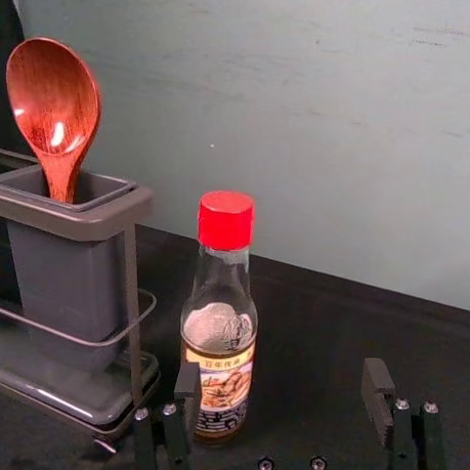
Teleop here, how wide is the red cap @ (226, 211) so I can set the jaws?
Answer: It's about 2.7cm across.
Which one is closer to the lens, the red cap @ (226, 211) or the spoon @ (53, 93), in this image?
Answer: I'd say the red cap.
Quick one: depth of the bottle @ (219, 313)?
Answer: 22.2cm from the camera.
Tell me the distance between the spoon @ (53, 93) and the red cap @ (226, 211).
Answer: 14.1cm or so.
